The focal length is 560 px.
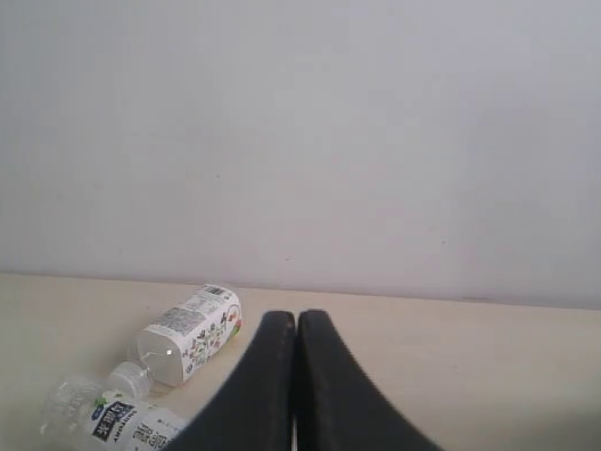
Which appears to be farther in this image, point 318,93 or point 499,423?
point 318,93

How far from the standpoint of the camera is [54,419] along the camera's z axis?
0.50 m

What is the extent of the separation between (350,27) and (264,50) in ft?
0.35

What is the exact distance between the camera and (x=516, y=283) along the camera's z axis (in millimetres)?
760

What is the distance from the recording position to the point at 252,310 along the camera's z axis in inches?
29.49

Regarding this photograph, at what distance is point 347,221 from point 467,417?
285 mm

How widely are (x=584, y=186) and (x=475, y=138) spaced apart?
5.73 inches

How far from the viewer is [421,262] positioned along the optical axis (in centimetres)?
76.5

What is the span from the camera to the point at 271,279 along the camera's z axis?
0.81 meters

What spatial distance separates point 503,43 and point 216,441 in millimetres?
653

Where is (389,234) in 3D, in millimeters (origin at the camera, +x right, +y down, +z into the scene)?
(119, 11, 753)

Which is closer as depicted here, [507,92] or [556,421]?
[556,421]

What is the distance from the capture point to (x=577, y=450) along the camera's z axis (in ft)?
1.74

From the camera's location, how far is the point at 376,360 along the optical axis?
650mm

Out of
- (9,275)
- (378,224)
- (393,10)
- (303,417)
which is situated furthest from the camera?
(9,275)

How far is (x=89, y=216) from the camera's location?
0.81 meters

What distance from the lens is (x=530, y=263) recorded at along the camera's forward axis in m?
0.74

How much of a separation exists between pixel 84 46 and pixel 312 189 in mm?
344

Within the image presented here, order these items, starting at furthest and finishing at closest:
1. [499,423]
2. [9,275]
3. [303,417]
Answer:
[9,275]
[499,423]
[303,417]

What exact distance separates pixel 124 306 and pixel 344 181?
0.34m

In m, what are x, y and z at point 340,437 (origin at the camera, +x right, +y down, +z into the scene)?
(0.005, 0.027, 0.073)

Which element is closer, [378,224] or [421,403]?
[421,403]

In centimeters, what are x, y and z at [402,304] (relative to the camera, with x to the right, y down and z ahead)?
(13.6, 10.5, 76.1)
